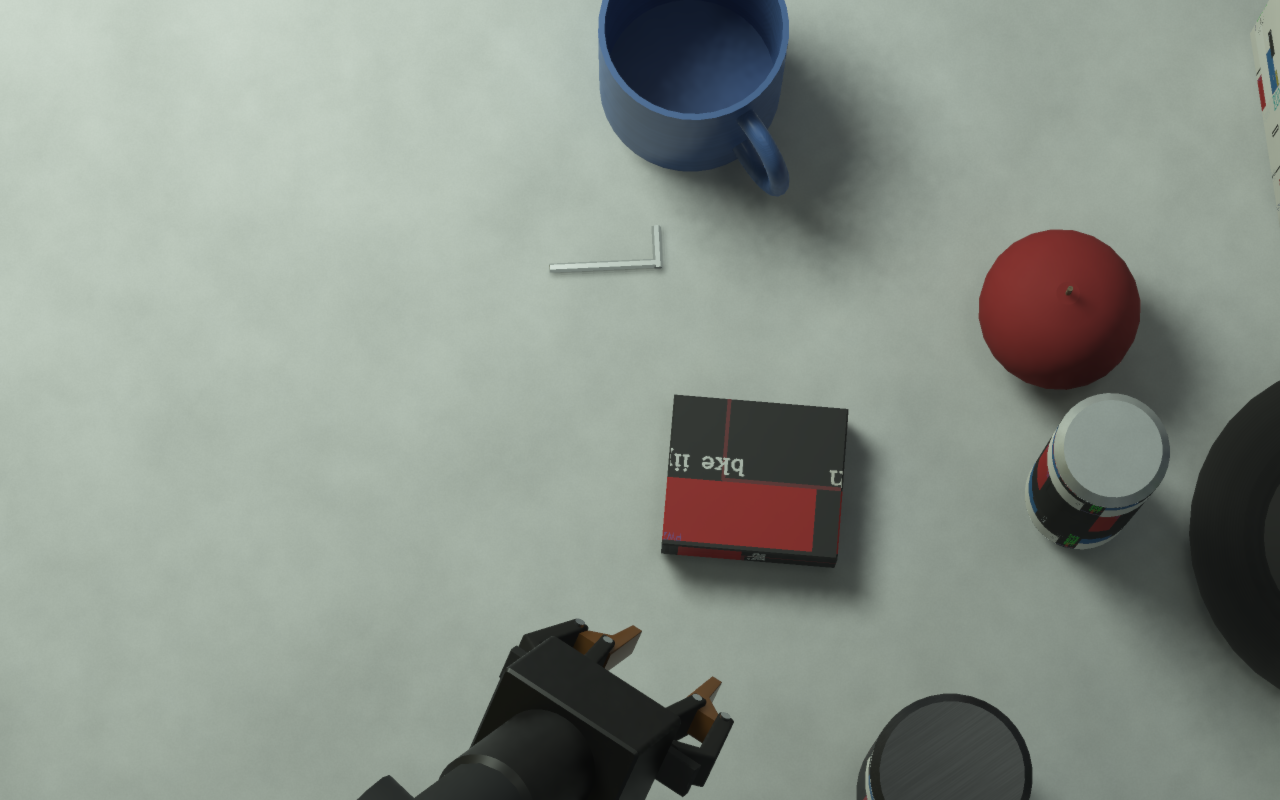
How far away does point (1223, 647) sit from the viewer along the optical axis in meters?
1.81

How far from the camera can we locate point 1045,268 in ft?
5.82

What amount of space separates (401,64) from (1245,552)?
1.583 feet

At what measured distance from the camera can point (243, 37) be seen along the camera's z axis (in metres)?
1.87

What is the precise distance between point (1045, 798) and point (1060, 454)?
0.20 metres

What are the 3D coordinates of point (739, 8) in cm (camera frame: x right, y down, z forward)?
(5.0, -19.5, 185.4)

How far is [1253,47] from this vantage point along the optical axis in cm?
186.2

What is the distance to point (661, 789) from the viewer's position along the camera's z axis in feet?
5.89

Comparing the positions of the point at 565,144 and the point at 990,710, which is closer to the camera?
the point at 990,710

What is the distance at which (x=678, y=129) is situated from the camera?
5.830 feet

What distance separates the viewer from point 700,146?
180.6 cm

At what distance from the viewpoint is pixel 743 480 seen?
5.888ft

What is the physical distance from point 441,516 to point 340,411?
0.07 meters

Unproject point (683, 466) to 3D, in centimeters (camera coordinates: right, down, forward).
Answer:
(2.1, 3.2, 179.6)

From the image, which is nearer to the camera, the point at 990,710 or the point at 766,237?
the point at 990,710

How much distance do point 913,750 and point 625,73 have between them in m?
0.39

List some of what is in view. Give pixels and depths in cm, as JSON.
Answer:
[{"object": "can", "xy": [1097, 470], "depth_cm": 168.9}, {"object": "mug", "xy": [696, 78], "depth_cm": 185.8}]

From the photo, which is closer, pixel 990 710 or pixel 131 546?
pixel 990 710
